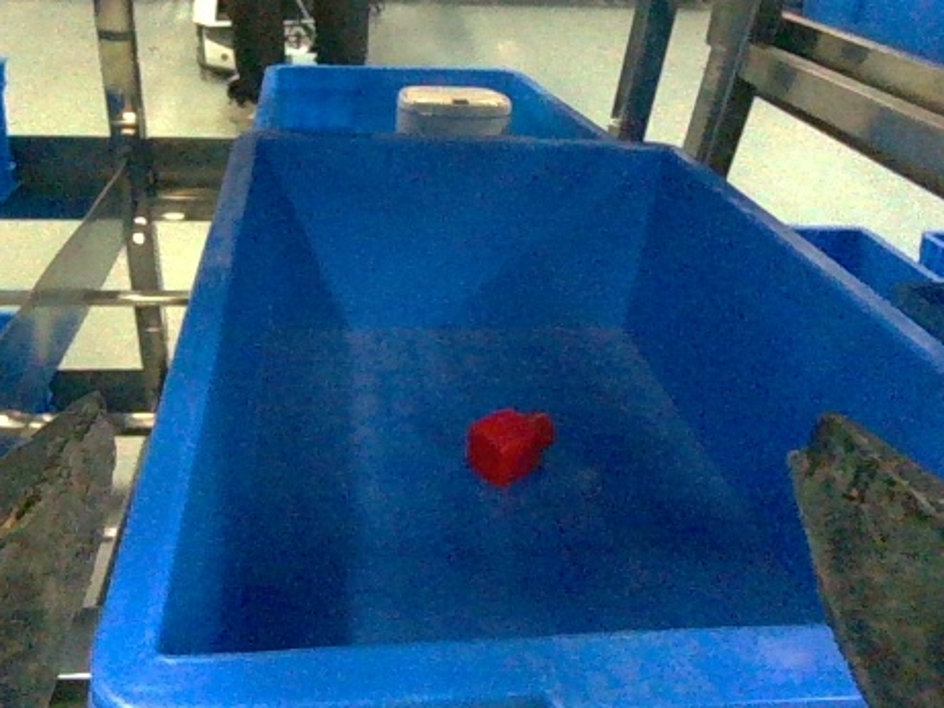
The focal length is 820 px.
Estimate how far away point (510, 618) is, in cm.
44.8
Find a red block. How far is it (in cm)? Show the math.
Pixel: (510, 443)
Endpoints: (472, 463), (551, 424)
Span in the image = sqrt((551 - 472)**2 + (463 - 424)**2) = 88 px
Real span ~ 5.9 cm
Depth = focal length * real span / span in the image = 820 * 5.9 / 88 = 55.0 cm
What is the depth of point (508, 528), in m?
0.504
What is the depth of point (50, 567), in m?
0.083
